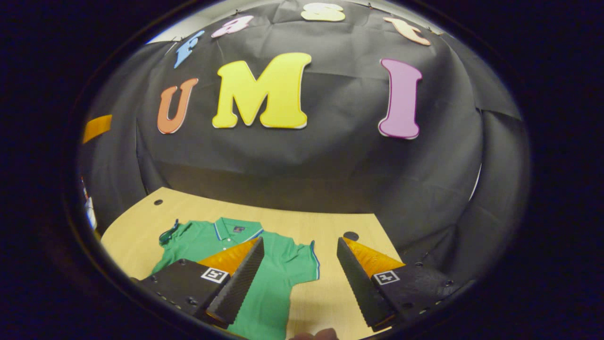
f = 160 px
If I'm looking through this camera, how far away is the polo shirt seen at x=278, y=274? -> 29.0 centimeters
Report the depth value at the spot at pixel x=356, y=170. -> 47.1 centimeters
Depth to the spot at pixel x=331, y=275, please. -> 29.2 centimeters
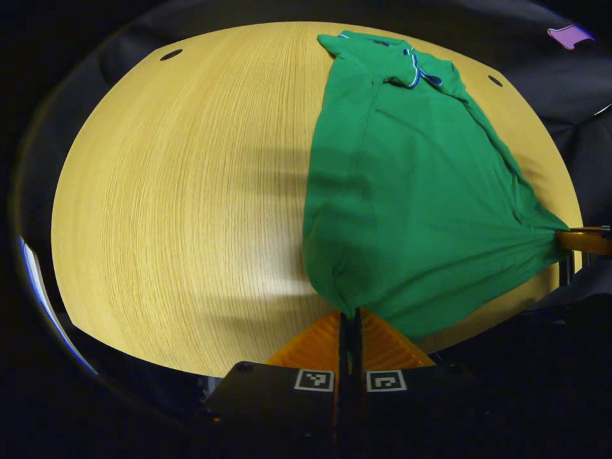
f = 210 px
If I'm looking through this camera, how far away is the spot at pixel x=398, y=253? -> 16.2 centimeters
Report the depth value at the spot at pixel x=472, y=251. -> 16.9 centimeters
Depth to the spot at pixel x=403, y=141, please. -> 19.5 centimeters
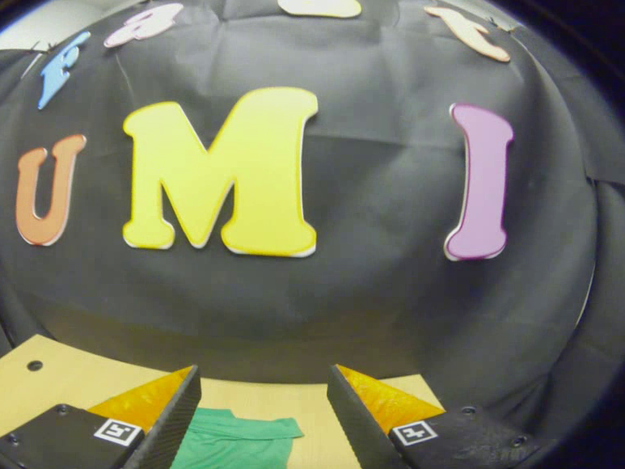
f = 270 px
If I'm looking through this camera, how far away is the spot at pixel x=242, y=219? -> 38.6 centimeters
Report the depth value at the spot at pixel x=230, y=415. -> 36.3 centimeters
Depth to the spot at pixel x=159, y=266, please. -> 38.5 centimeters
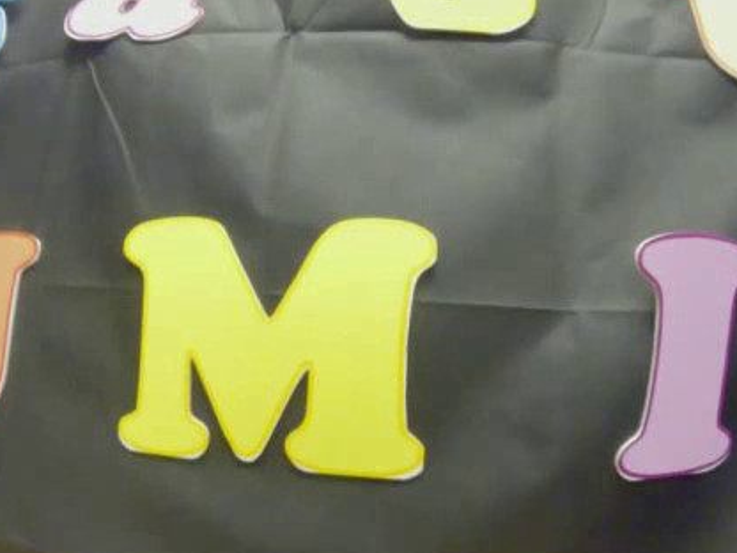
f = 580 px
If I'm looking through this camera, how far away is the spot at pixel x=224, y=332? -> 60.2 centimeters
Report the depth value at the spot at pixel x=484, y=93. -> 68.6 centimeters
Depth to the spot at pixel x=594, y=401, please. -> 56.1 centimeters
